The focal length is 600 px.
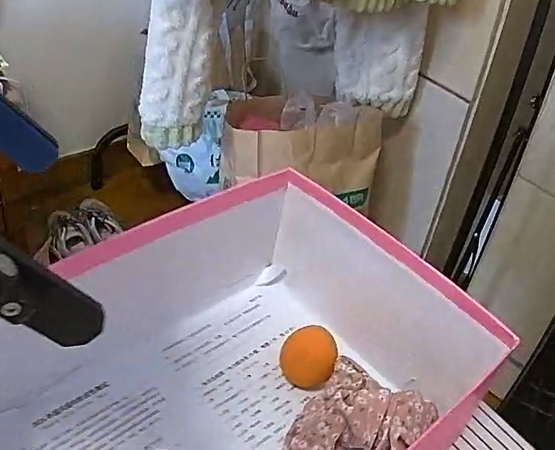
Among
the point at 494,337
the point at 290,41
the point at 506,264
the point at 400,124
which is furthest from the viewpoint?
the point at 290,41

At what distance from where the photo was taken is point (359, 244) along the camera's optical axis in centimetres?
40.6

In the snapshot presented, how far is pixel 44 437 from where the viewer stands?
0.349 metres

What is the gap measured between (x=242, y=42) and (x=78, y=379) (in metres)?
1.293

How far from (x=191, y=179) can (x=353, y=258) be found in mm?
994

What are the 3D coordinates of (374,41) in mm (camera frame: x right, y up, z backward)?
(195, 375, -1172)

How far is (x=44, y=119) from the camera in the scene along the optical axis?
4.870 ft

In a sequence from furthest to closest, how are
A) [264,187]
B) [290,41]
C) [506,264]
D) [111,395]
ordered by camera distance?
[290,41] > [506,264] > [264,187] > [111,395]

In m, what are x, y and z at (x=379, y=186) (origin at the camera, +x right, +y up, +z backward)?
(0.245, 0.097, -1.445)

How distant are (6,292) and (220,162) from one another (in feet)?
3.600

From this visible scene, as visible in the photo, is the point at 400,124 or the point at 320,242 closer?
the point at 320,242

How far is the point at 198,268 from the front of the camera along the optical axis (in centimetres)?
42.1

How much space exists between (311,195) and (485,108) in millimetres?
913

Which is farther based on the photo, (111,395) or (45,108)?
(45,108)

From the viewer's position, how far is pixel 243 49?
60.82 inches

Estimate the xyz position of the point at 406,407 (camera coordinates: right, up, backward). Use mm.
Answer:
(78, -107, -344)

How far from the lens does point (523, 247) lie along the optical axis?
108.8 centimetres

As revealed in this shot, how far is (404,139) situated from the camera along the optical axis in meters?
1.345

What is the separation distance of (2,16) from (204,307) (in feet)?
3.762

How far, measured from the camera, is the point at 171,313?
1.406 ft

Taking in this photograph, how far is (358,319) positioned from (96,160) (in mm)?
1346

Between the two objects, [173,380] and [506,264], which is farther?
[506,264]

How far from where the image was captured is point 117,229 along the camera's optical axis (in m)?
1.455
